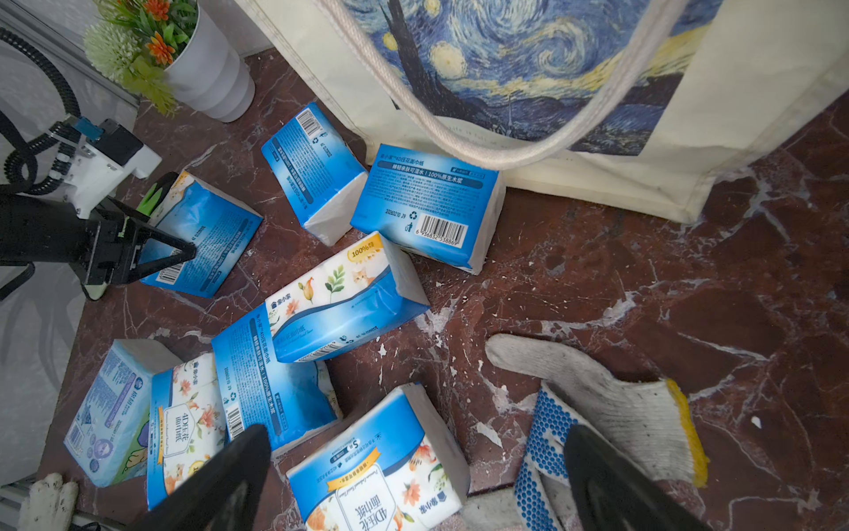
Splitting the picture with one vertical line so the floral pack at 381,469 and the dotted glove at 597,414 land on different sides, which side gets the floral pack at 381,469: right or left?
Left.
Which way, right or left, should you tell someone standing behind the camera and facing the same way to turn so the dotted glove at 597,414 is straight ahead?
Right.
